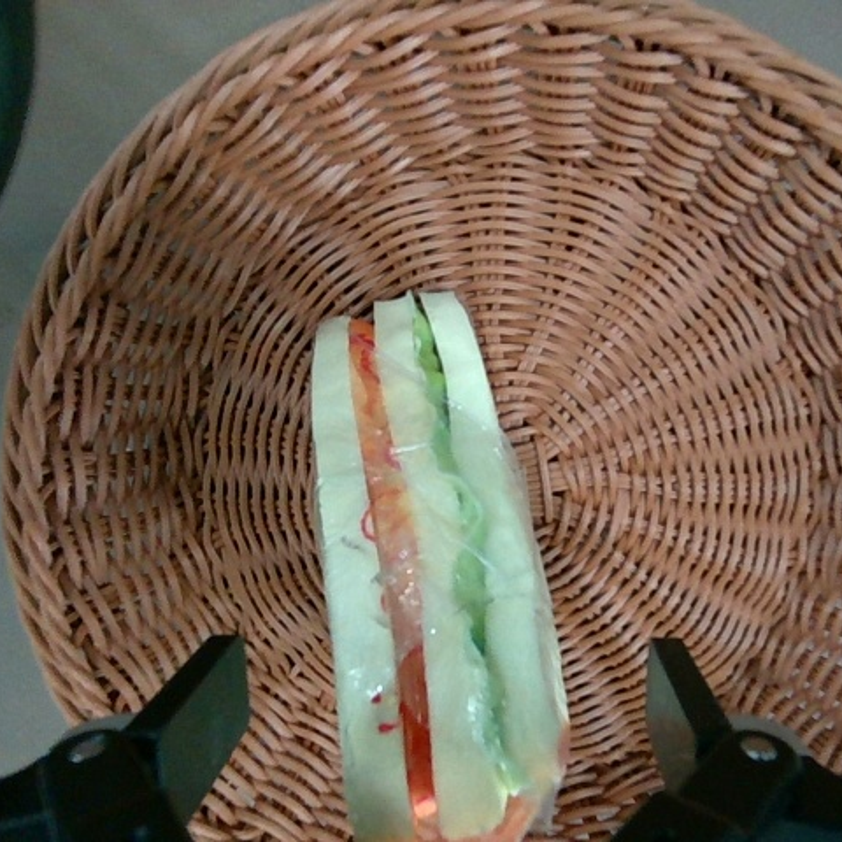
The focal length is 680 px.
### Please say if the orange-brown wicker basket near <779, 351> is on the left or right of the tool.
Right.

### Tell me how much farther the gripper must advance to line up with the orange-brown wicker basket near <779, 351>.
3.0 inches.

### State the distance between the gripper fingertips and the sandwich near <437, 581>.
0.9 inches.

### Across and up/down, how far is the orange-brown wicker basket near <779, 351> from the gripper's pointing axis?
4.2 inches right and 2.6 inches up.

